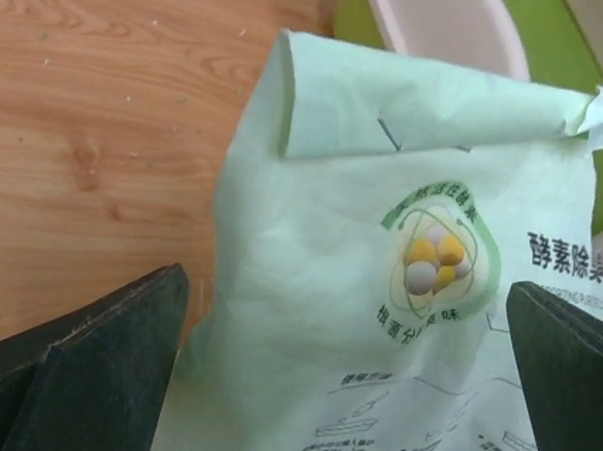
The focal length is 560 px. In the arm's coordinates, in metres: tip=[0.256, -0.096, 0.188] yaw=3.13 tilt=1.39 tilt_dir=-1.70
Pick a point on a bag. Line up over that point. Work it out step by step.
Bag: pixel (344, 407)
Spot straight below the gripper: (345, 287)
Offset right in the picture ≈ 0.011 m
Offset up in the picture ≈ -0.028 m
Picture right, in the arm's axes = (cos(yaw), sin(yaw)) = (cos(3.13), sin(3.13)) = (-1.000, 0.012)
Picture up, in the arm's axes = (-sin(yaw), cos(yaw)) = (-0.012, -1.000)
Move = offset right × picture right + offset up × picture up = 0.011 × (-1.000, 0.012) + (-0.028) × (-0.012, -1.000) = (-0.011, 0.028) m
New position = tip + move = (0.256, -0.096) + (-0.011, 0.028) = (0.245, -0.068) m
Distance to move = √((-0.011)² + 0.028²) = 0.030 m
Lined up to begin with (within 0.02 m)? 0.030 ≥ 0.02, so no
